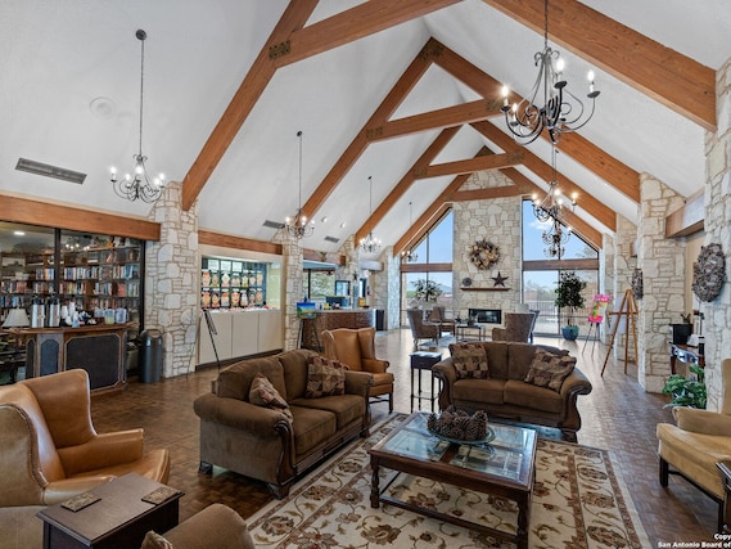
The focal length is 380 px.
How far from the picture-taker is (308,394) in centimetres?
384

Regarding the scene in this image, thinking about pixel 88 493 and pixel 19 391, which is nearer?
pixel 88 493

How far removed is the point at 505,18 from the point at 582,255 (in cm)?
951

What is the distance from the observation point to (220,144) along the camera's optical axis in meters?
6.12

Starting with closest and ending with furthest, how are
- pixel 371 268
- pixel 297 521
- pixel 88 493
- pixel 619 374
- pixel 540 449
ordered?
1. pixel 88 493
2. pixel 297 521
3. pixel 540 449
4. pixel 619 374
5. pixel 371 268

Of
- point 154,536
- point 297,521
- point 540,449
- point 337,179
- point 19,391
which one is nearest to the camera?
point 154,536

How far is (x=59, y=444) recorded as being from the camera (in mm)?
2329

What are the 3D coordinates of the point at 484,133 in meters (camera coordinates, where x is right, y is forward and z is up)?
(3.04, 9.70, 3.62)

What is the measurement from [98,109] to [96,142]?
52cm

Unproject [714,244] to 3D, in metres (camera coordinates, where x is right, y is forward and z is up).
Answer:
(3.32, 3.66, 0.28)

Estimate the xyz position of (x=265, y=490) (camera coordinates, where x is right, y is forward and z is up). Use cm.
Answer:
(-80, 300, -172)

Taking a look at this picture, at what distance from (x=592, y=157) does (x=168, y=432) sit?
7.33 metres

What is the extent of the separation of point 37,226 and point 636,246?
34.7 ft

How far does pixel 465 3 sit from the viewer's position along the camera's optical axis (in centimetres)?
505

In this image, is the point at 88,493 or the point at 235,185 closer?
the point at 88,493

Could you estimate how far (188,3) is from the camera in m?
4.51

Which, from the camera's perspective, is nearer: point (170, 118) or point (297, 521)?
point (297, 521)

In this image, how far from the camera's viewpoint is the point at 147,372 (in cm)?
621

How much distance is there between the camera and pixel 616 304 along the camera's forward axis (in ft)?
25.6

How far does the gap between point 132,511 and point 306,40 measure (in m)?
5.69

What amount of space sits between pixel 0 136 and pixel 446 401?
6.26 metres

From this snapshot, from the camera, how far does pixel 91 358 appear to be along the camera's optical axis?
5382 mm

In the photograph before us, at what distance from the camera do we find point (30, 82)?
420 centimetres
